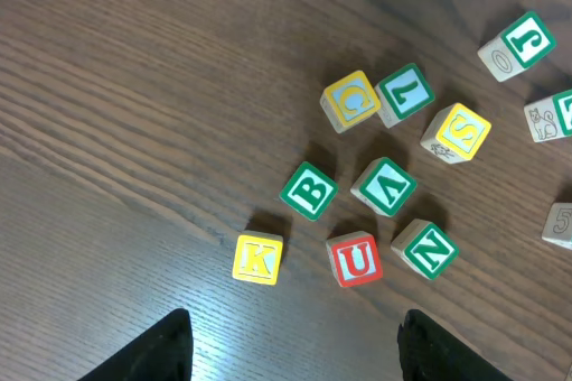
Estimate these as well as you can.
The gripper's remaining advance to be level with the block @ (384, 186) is 153 millimeters.
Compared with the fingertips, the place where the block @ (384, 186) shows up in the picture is higher.
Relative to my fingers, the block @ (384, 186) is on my right.
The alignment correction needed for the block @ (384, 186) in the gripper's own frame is 61 millimeters right and 26 millimeters down.
